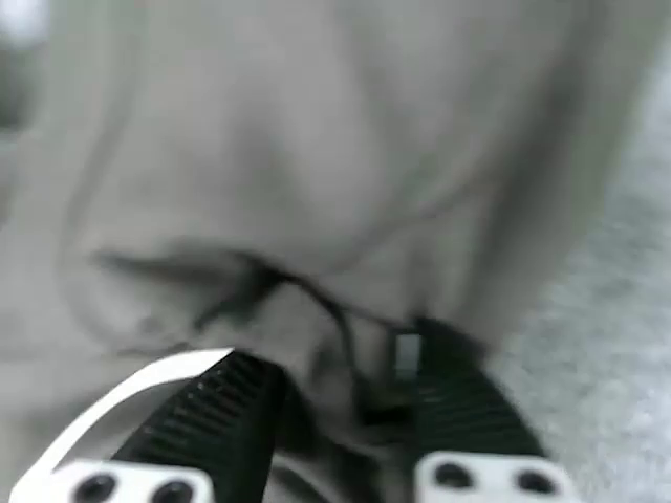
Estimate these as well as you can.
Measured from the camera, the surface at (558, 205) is 13.2cm away.
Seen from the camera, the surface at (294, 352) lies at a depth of 14.0cm.
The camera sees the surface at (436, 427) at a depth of 10.6cm.
